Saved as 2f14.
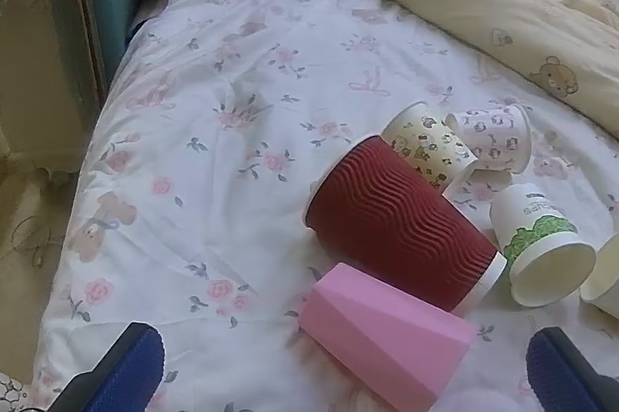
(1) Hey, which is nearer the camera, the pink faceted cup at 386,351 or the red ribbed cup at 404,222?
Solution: The pink faceted cup is in front.
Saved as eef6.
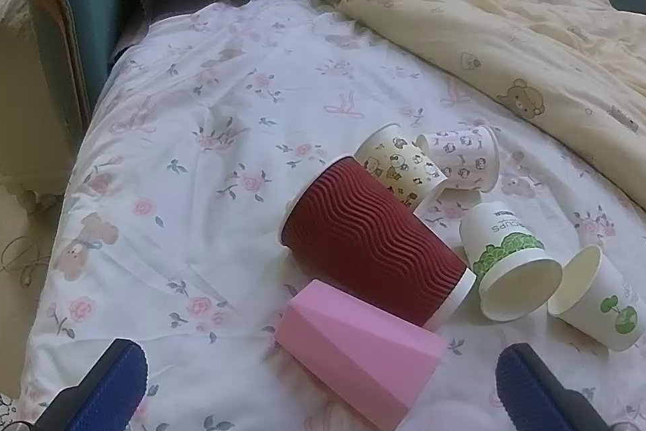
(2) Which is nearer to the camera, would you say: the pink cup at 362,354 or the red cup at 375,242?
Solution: The pink cup is closest.
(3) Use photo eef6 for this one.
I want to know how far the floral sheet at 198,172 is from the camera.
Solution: 372 mm or so.
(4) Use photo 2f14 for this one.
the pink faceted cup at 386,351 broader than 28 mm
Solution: yep
